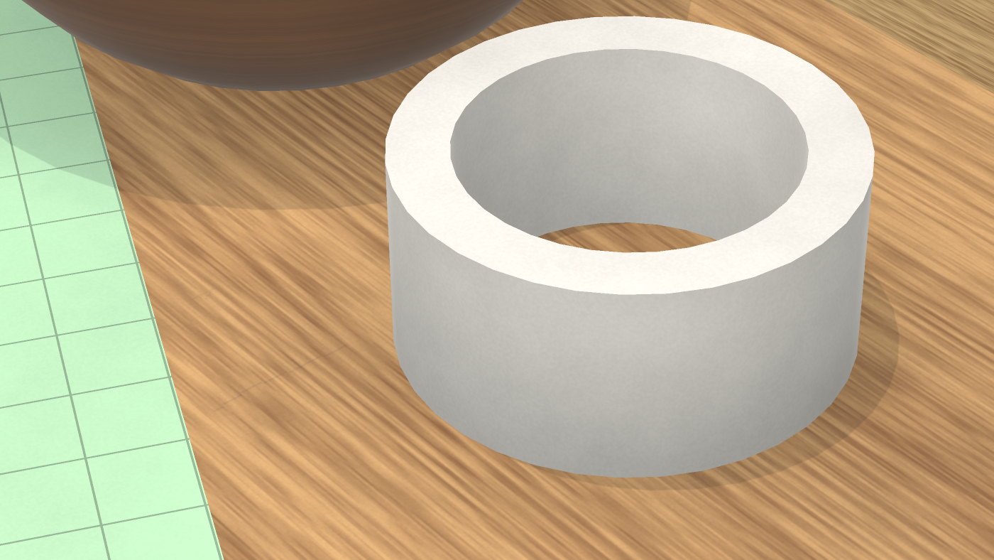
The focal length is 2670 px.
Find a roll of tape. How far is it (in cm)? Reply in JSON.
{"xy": [627, 321], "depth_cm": 53.0}
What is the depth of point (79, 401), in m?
0.576
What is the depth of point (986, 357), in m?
0.585
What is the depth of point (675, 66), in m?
0.597
